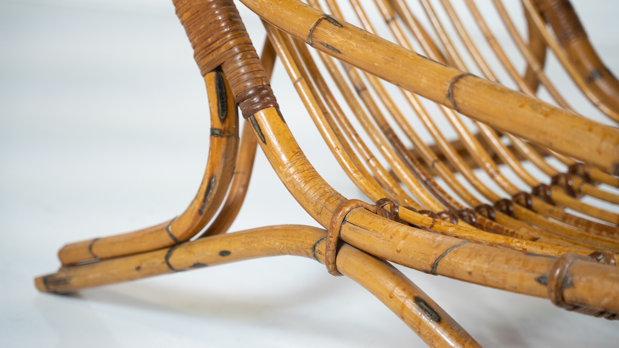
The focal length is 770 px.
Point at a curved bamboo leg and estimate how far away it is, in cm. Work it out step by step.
Location: (242, 162)
Opposite edges: (222, 232), (272, 45)
Span in pixels = √((272 - 222)² + (232 - 45)²) = 194 px
True span ≈ 20.0 cm
Depth = focal length × true span / span in pixels = 770 × 20.0 / 194 = 79.4 cm
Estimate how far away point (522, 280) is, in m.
0.522
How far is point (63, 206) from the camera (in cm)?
106.1
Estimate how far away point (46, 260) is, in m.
0.930
